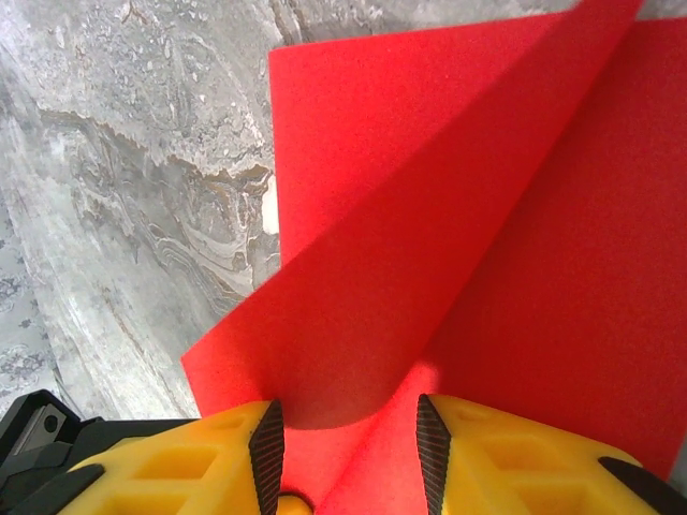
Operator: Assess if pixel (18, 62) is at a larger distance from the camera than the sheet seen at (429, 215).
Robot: yes
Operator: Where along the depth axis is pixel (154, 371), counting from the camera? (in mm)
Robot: 249 millimetres
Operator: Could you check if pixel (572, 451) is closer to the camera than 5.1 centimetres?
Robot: no
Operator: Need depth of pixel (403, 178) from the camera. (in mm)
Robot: 76 millimetres
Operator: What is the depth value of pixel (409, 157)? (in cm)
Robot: 8 centimetres
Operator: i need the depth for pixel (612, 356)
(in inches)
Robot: 3 inches
